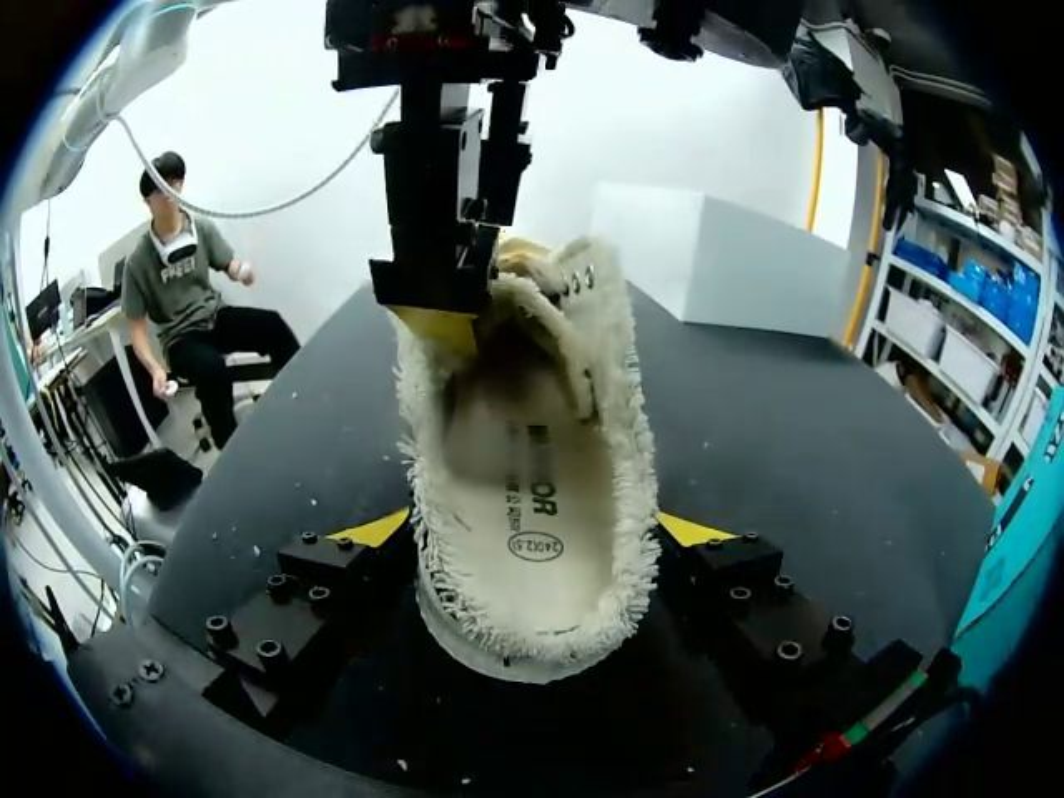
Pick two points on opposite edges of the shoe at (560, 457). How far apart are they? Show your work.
Actual span ≈ 7.2 cm
Opposite edges: (410, 473), (652, 448)
Apparent span = √((652 − 410)² + (473 − 448)²) = 243 px
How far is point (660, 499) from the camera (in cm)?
15.1
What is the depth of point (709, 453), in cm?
17.8
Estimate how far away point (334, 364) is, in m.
0.237
